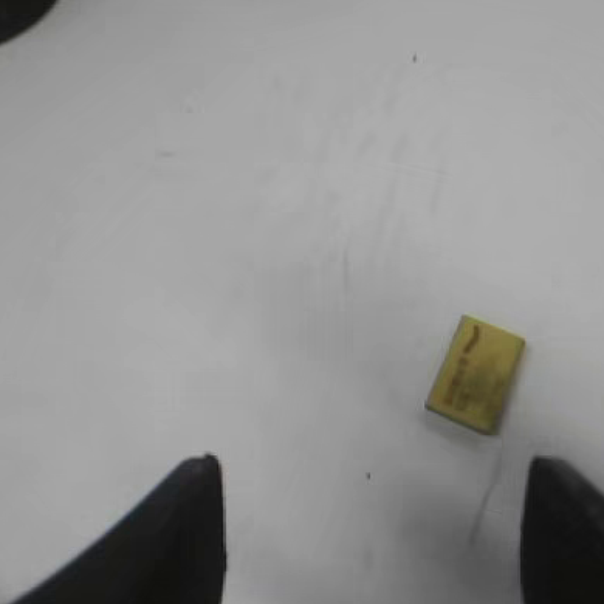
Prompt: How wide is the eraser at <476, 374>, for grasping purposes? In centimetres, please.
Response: Roughly 2 centimetres.

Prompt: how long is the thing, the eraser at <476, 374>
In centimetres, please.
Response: Roughly 3 centimetres.

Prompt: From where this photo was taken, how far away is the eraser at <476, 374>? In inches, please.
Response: Roughly 9 inches.

